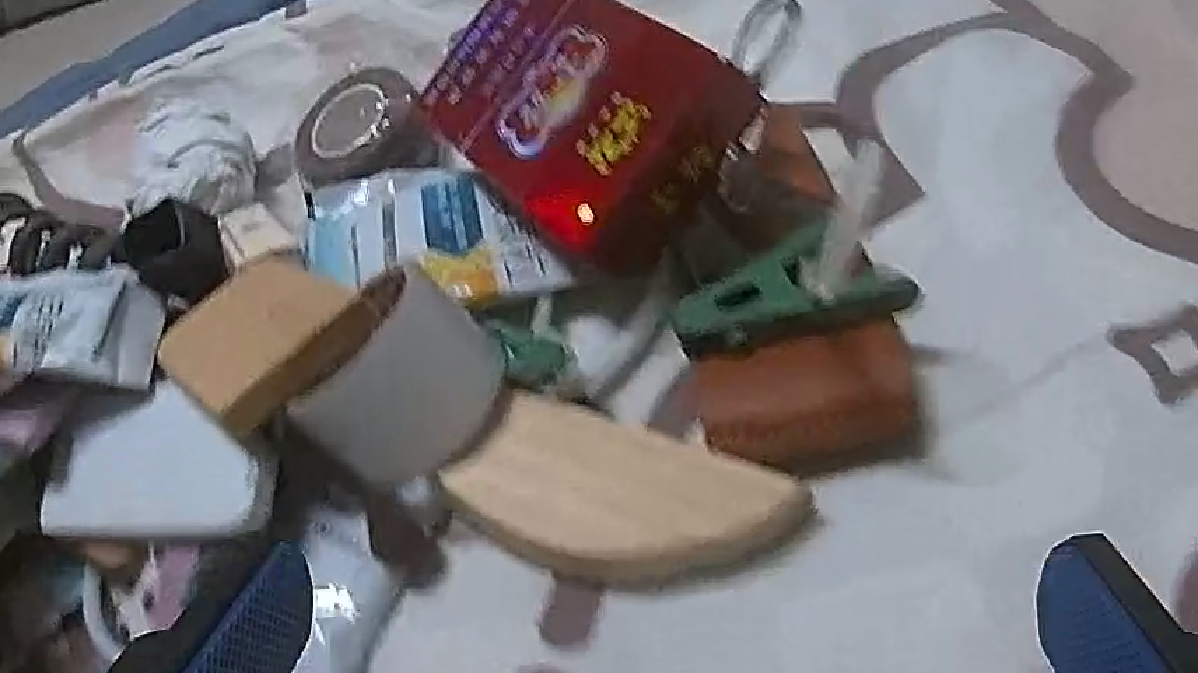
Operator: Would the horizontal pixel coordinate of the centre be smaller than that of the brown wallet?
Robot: yes
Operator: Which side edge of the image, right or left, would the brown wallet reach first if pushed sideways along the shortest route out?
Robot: right
